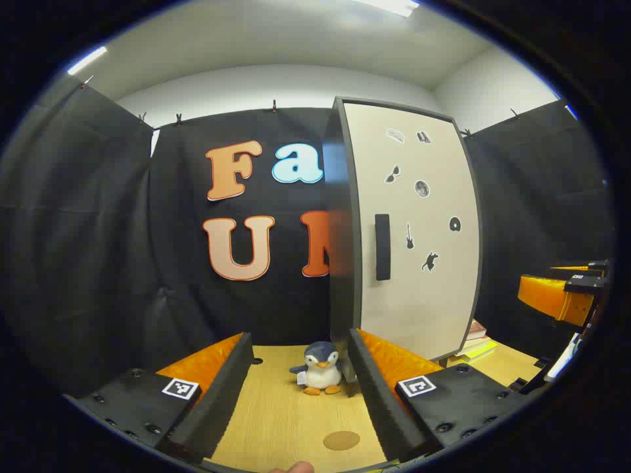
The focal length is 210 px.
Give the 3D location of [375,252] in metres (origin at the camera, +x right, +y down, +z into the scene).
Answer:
(0.130, 0.039, 0.445)

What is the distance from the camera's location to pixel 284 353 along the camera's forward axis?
0.84m

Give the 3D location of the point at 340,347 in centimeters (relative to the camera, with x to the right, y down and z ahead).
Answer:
(8.3, 39.8, 58.6)

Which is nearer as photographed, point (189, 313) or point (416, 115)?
point (416, 115)

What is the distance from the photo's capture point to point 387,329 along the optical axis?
17.94 inches

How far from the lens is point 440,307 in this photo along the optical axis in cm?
47.9

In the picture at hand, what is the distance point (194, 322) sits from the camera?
0.89 metres

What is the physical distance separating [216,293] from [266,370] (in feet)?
1.57

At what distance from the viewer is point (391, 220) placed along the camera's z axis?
453mm

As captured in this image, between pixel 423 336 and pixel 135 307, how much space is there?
3.495ft

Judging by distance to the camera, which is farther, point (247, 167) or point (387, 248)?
point (247, 167)

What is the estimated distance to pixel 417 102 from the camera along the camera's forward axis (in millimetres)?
1123

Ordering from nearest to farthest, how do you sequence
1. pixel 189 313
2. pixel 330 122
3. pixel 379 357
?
pixel 379 357 → pixel 330 122 → pixel 189 313

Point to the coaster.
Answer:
[341, 440]

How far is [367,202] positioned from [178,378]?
45.3 cm

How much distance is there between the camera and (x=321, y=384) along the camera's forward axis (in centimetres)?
53.3

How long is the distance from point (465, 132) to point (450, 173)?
1057 mm

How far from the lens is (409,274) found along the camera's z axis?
0.46m
